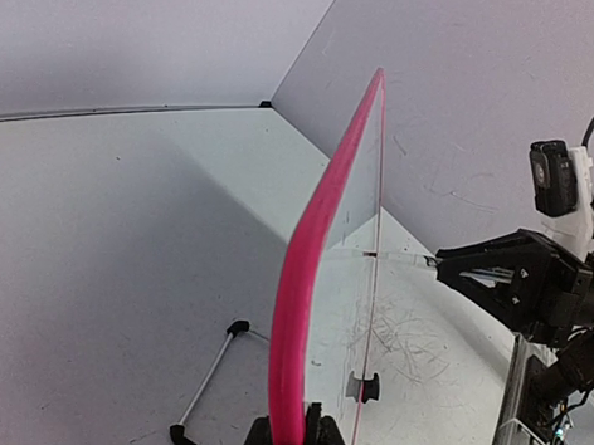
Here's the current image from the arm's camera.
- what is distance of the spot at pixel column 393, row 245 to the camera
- Approx. 74.5 cm.
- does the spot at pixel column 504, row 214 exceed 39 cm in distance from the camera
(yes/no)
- Yes.
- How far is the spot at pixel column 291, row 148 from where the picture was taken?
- Approx. 82.1 cm.
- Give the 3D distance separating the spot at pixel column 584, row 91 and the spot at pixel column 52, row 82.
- Approx. 85.5 cm.
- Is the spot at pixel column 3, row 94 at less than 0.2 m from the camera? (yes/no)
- No.
